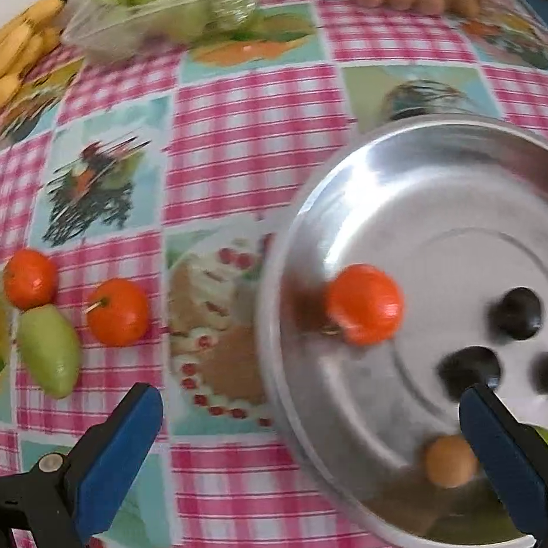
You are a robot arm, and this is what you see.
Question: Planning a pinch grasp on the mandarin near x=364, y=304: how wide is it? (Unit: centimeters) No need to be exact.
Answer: 3 cm.

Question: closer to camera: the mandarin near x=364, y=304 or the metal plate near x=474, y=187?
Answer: The mandarin.

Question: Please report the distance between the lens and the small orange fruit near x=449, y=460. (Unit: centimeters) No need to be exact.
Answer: 14 cm.

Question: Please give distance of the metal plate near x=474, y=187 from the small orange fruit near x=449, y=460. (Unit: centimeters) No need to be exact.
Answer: 15 cm.

